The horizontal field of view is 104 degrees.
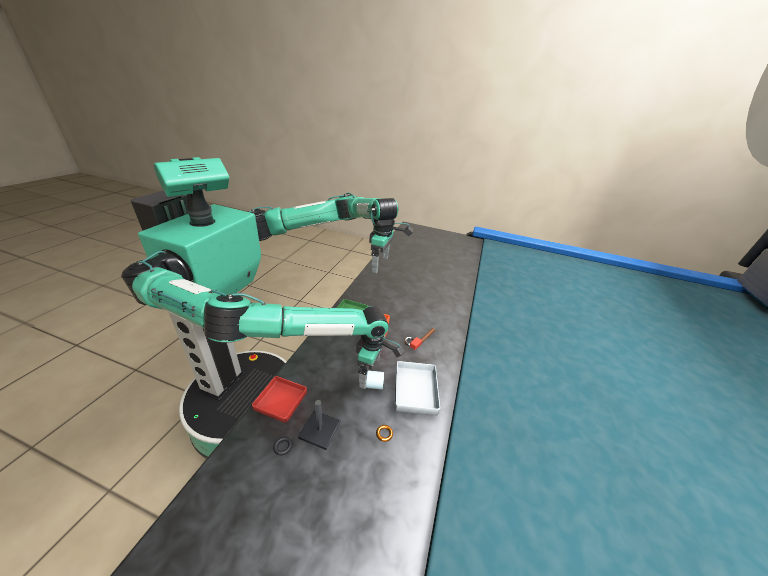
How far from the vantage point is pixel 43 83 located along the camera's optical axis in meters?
4.361

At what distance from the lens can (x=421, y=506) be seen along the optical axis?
2.441 ft

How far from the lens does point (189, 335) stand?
1.334 metres

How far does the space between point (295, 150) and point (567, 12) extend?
111.16 inches

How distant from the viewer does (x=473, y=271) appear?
5.656 ft

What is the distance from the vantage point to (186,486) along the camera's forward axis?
0.738 m

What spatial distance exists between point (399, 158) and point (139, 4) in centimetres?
335.2

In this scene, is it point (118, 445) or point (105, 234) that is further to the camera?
point (105, 234)

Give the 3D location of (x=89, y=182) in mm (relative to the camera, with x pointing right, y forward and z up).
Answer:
(-4650, 4746, 1666)

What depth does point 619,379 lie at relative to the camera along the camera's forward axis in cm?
108.4

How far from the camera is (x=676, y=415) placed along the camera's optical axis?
97.7 centimetres

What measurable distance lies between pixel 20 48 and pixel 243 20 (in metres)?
3.810

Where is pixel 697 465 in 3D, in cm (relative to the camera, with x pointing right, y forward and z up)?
(88.1, 84.5, -49.9)

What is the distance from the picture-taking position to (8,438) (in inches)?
62.24

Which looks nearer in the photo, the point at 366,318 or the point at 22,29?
the point at 366,318

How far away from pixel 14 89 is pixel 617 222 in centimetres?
782.3

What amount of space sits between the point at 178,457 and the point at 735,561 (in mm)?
2085

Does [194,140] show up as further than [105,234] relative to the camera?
Yes

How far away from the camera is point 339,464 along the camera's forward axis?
2.653 ft

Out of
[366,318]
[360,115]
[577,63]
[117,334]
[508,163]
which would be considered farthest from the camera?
[360,115]

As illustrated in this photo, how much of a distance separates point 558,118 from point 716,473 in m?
2.758

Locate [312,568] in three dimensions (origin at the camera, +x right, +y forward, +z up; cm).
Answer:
(-15.1, 63.4, -59.2)

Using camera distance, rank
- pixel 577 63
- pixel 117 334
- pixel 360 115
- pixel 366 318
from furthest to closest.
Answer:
pixel 360 115 → pixel 577 63 → pixel 117 334 → pixel 366 318
